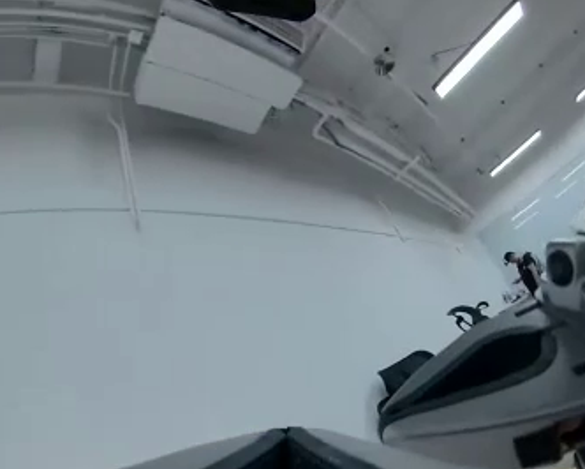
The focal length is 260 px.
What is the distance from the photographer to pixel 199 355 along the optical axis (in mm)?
816

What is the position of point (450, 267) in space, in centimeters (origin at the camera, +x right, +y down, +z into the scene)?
(201.7, 34.0, 315.2)

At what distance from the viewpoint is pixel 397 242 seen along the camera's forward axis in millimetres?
2533

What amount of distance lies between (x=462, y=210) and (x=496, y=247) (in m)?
0.991

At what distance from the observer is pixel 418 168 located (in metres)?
2.920

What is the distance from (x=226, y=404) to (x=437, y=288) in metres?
2.423

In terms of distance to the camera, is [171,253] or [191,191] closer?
[171,253]

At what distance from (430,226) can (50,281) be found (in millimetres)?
4159

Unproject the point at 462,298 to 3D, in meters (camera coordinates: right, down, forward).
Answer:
(2.002, 0.664, 2.780)

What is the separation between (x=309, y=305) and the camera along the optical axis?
4.236 feet

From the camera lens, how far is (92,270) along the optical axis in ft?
2.622

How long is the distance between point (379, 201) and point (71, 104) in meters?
2.866

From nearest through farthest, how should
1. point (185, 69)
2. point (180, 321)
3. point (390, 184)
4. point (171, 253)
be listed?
point (180, 321) → point (171, 253) → point (185, 69) → point (390, 184)

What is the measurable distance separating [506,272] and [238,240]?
5.052m

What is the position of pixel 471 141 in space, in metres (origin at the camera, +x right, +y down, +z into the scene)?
(3.266, -1.843, 4.540)

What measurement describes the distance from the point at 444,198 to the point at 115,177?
418.4 cm

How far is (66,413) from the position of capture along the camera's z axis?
1.521 feet

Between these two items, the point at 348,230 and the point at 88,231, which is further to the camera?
the point at 348,230

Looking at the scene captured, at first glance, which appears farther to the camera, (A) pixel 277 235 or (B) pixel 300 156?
(B) pixel 300 156

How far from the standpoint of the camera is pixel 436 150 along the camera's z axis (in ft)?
14.133

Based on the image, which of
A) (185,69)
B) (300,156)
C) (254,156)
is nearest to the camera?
(185,69)

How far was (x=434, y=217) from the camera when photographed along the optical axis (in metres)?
4.245

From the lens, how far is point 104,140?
49.97 inches
